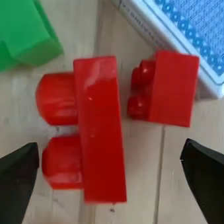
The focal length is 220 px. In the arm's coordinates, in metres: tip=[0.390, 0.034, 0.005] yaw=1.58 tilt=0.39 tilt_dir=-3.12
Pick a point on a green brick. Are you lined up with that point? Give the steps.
Green brick: at (9, 33)
Spot straight below the gripper: (114, 153)
Error right in the image ≈ -0.047 m
Error up in the image ≈ 0.053 m
Image right, in the arm's axes = (cos(yaw), sin(yaw)) = (cos(1.58), sin(1.58)) = (-0.009, 1.000)
Image up, in the arm's axes = (-sin(yaw), cos(yaw)) = (-1.000, -0.009)
Move = error right × image right + error up × image up = -0.047 × (-0.009, 1.000) + 0.053 × (-1.000, -0.009) = (-0.053, -0.047) m
Target = tip + move = (0.390, 0.034) + (-0.053, -0.047) = (0.337, -0.013) m
Distance to move = √((-0.053)² + (-0.047)²) = 0.071 m
Lined up (within 0.02 m)? 0.071 ≥ 0.02, so no
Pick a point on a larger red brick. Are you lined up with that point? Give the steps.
Larger red brick: at (85, 137)
Spot straight below the gripper: (114, 153)
Error right in the image ≈ -0.014 m
Error up in the image ≈ 0.009 m
Image right, in the arm's axes = (cos(yaw), sin(yaw)) = (cos(1.58), sin(1.58)) = (-0.009, 1.000)
Image up, in the arm's axes = (-sin(yaw), cos(yaw)) = (-1.000, -0.009)
Move = error right × image right + error up × image up = -0.014 × (-0.009, 1.000) + 0.009 × (-1.000, -0.009) = (-0.009, -0.014) m
Target = tip + move = (0.390, 0.034) + (-0.009, -0.014) = (0.381, 0.020) m
Distance to move = √((-0.009)² + (-0.014)²) = 0.017 m
Lined up (within 0.02 m)? 0.017 < 0.02, so yes
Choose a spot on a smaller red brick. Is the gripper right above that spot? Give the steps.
Smaller red brick: at (164, 88)
Spot straight below the gripper: (114, 153)
Error right in the image ≈ 0.020 m
Error up in the image ≈ 0.031 m
Image right, in the arm's axes = (cos(yaw), sin(yaw)) = (cos(1.58), sin(1.58)) = (-0.009, 1.000)
Image up, in the arm's axes = (-sin(yaw), cos(yaw)) = (-1.000, -0.009)
Move = error right × image right + error up × image up = 0.020 × (-0.009, 1.000) + 0.031 × (-1.000, -0.009) = (-0.031, 0.020) m
Target = tip + move = (0.390, 0.034) + (-0.031, 0.020) = (0.359, 0.054) m
Distance to move = √((-0.031)² + 0.020²) = 0.037 m
Lined up (within 0.02 m)? 0.037 ≥ 0.02, so no
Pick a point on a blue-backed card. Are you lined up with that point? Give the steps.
Blue-backed card: at (220, 36)
Spot straight below the gripper: (114, 153)
Error right in the image ≈ 0.053 m
Error up in the image ≈ 0.059 m
Image right, in the arm's axes = (cos(yaw), sin(yaw)) = (cos(1.58), sin(1.58)) = (-0.009, 1.000)
Image up, in the arm's axes = (-sin(yaw), cos(yaw)) = (-1.000, -0.009)
Move = error right × image right + error up × image up = 0.053 × (-0.009, 1.000) + 0.059 × (-1.000, -0.009) = (-0.059, 0.052) m
Target = tip + move = (0.390, 0.034) + (-0.059, 0.052) = (0.331, 0.086) m
Distance to move = √((-0.059)² + 0.052²) = 0.079 m
Lined up (within 0.02 m)? 0.079 ≥ 0.02, so no
